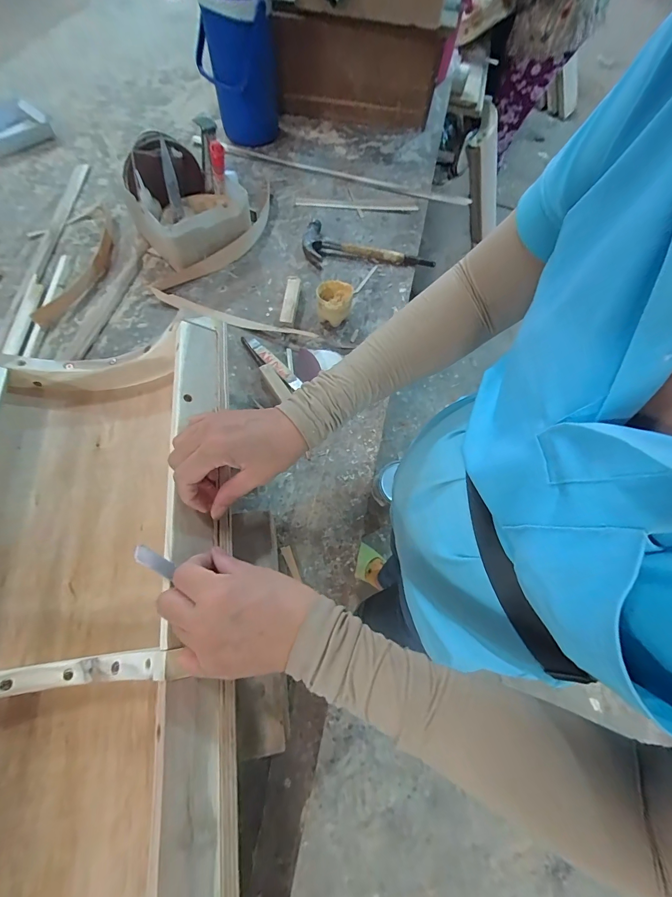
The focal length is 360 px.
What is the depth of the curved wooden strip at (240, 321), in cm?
55.9
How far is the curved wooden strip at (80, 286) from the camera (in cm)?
56.5
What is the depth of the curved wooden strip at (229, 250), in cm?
62.4
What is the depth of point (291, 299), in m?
0.561
